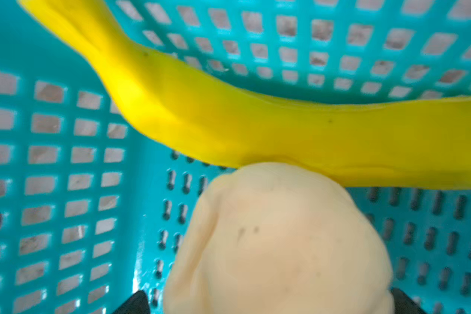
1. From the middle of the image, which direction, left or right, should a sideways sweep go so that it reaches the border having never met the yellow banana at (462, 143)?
left
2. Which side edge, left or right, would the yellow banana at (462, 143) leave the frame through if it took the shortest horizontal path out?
right
